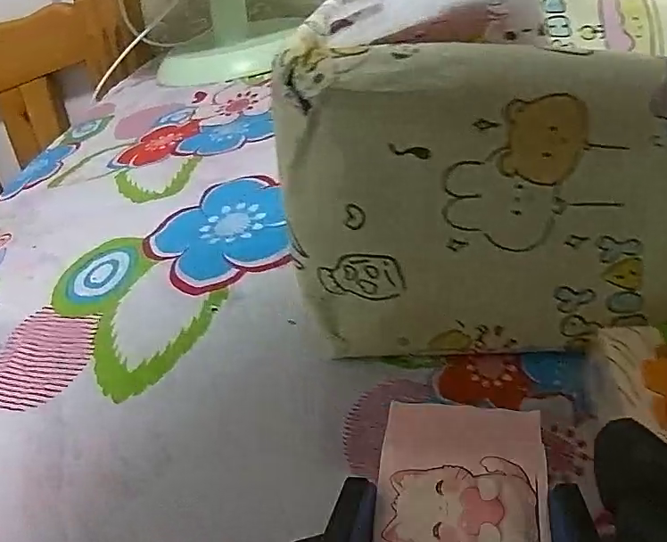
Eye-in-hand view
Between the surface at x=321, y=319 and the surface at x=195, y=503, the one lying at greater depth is the surface at x=321, y=319.
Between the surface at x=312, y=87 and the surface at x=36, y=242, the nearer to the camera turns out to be the surface at x=312, y=87.
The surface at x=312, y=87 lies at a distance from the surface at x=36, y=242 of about 23.9 centimeters.
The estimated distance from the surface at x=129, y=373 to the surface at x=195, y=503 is 6.4 centimeters.
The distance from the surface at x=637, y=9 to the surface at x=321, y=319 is 20.8 centimeters.
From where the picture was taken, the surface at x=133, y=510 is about 14.3 centimeters away.
